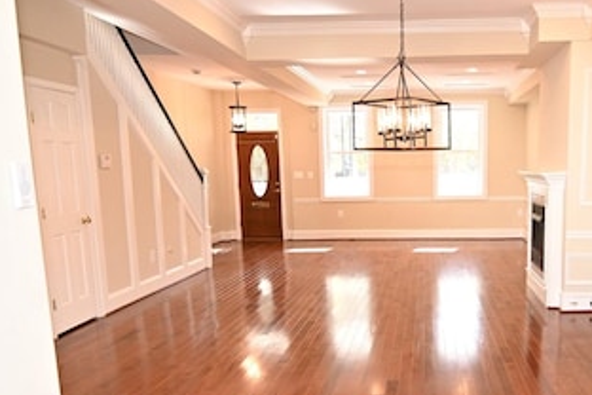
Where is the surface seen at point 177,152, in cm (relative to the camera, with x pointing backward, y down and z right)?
(-729, -52, -139)

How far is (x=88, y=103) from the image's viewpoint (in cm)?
552

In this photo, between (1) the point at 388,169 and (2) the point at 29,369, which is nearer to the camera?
(2) the point at 29,369

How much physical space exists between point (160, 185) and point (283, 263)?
2.30 meters

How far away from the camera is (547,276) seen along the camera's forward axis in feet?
16.1

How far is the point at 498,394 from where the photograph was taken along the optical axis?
3.07 m

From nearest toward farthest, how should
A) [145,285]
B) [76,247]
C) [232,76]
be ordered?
[76,247] → [145,285] → [232,76]

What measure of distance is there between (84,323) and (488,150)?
7.17 meters

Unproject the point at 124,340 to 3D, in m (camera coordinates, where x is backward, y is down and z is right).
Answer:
(-4.81, 1.22, -1.37)

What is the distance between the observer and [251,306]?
18.8 feet

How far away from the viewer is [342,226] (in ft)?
34.1

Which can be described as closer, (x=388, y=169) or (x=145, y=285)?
(x=145, y=285)

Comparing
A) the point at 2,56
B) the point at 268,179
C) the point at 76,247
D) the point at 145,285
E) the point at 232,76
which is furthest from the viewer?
the point at 268,179

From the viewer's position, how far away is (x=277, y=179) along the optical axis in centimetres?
1060

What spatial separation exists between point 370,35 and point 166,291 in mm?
3672

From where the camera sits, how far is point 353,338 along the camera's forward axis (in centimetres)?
439

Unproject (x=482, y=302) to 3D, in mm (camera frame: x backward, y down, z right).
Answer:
(-5261, 1093, 1940)

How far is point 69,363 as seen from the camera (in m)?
4.34

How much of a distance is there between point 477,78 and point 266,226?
190 inches

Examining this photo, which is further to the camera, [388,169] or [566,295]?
[388,169]

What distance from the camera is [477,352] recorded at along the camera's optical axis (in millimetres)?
3827

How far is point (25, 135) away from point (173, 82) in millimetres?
7798

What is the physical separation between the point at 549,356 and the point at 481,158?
21.4 ft
